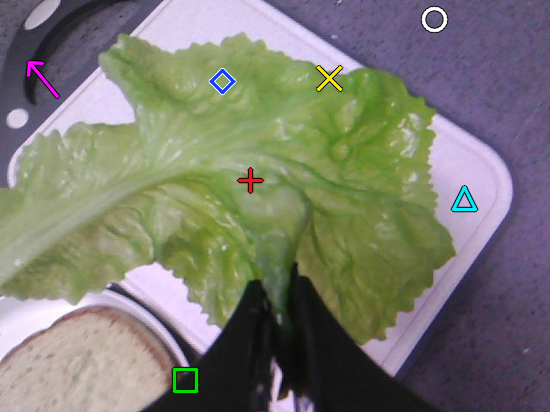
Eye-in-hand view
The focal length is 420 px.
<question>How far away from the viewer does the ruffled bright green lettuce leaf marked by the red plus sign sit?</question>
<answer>12.0 cm</answer>
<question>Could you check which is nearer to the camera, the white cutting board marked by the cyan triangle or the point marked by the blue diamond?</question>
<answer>the point marked by the blue diamond</answer>
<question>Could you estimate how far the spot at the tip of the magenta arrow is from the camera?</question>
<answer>32.2 cm</answer>
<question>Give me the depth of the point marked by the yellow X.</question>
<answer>14.2 cm</answer>
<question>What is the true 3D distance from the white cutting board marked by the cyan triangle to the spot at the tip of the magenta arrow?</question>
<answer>33.3 cm</answer>
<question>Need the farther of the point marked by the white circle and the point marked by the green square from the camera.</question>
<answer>the point marked by the white circle</answer>
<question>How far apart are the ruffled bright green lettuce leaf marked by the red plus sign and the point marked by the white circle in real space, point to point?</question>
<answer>29.1 cm</answer>
